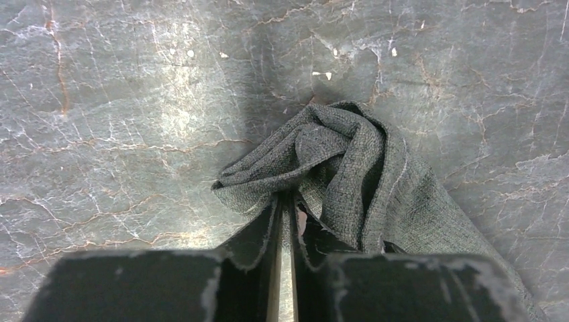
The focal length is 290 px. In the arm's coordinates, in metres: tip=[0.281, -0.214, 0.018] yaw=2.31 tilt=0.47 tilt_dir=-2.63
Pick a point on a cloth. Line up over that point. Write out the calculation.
Cloth: at (337, 153)
Where the gripper would land: (283, 189)
Gap right in the image ≈ 0.021 m
Gap up in the image ≈ 0.029 m
Image right, in the arm's axes = (cos(yaw), sin(yaw)) = (cos(2.31), sin(2.31)) = (-0.674, 0.739)
Image up, in the arm's axes = (-sin(yaw), cos(yaw)) = (-0.739, -0.674)
Move = gap right * image right + gap up * image up = 0.021 * (-0.674, 0.739) + 0.029 * (-0.739, -0.674) = (-0.036, -0.004) m
New position = tip + move = (0.281, -0.214) + (-0.036, -0.004) = (0.245, -0.218) m
Length of the move = sqrt((-0.036)^2 + (-0.004)^2) = 0.036 m
Lined up to begin with (within 0.02 m)? 0.036 >= 0.02, so no
